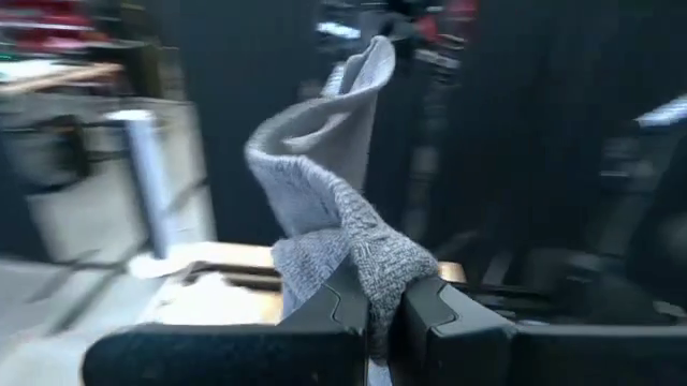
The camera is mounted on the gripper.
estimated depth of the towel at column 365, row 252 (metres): 0.08
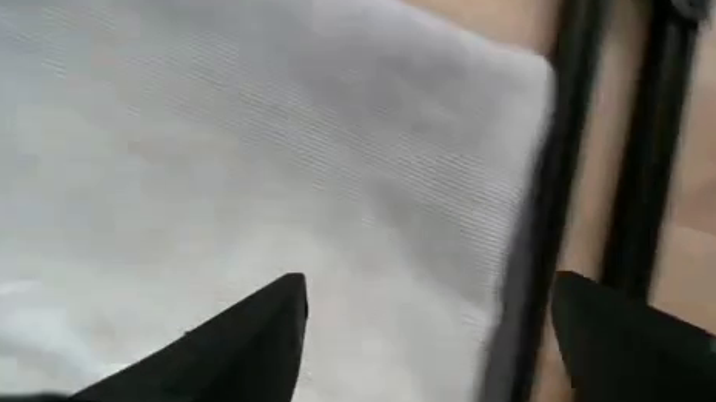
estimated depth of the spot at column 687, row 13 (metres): 0.26
